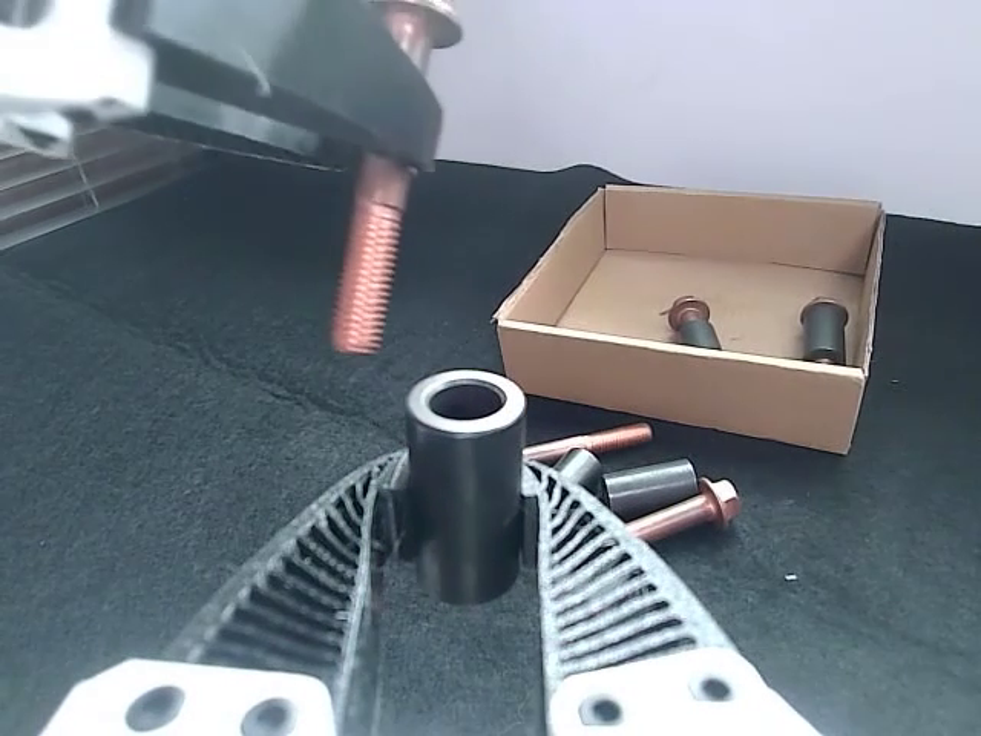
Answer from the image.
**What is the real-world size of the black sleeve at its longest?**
42 millimeters

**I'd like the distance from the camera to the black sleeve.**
112 millimeters

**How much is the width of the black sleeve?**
19 millimeters

